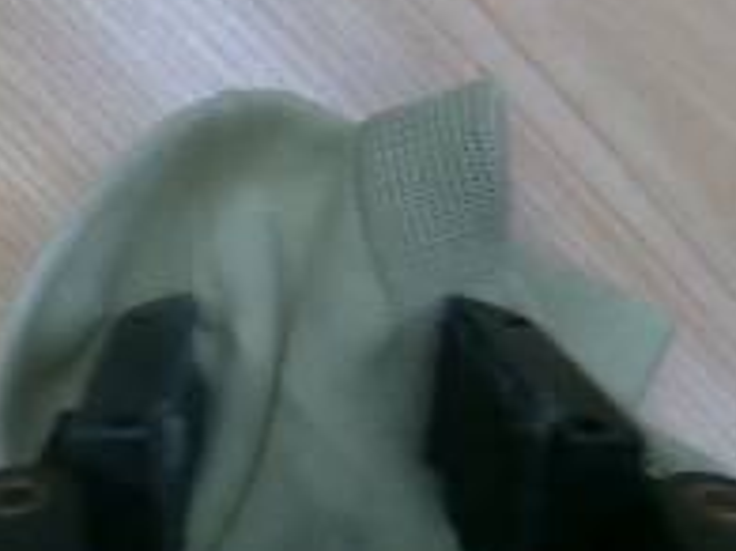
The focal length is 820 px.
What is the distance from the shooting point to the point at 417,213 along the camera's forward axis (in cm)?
9.8

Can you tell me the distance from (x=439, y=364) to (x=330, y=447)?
0.051 ft

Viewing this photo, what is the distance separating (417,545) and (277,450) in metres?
0.02

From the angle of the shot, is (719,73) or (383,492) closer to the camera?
(383,492)

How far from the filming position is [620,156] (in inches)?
5.16

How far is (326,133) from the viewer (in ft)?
0.33

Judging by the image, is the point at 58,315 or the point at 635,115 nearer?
the point at 58,315

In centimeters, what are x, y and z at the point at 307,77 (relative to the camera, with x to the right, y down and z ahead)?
(-0.9, -2.9, 12.3)

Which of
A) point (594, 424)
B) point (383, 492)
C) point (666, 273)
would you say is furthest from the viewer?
point (666, 273)

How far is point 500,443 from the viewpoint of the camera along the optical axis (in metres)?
0.08

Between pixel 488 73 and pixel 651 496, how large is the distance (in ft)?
0.25

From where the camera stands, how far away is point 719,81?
138 millimetres

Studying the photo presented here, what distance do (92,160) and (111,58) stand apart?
1.6 centimetres

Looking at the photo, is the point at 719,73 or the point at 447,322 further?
the point at 719,73

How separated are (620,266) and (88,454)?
3.43 inches

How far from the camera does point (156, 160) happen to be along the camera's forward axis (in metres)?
0.09

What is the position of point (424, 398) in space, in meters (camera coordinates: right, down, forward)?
(0.006, 0.014, 0.097)

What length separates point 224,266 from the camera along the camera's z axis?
96 mm

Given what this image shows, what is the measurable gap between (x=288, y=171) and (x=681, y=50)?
72 millimetres

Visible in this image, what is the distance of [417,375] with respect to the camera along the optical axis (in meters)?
0.10

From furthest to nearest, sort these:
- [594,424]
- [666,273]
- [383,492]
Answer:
[666,273], [383,492], [594,424]

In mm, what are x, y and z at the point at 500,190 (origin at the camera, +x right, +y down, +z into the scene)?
(15, -10, 101)

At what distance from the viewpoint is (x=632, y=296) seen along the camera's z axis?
4.98 inches
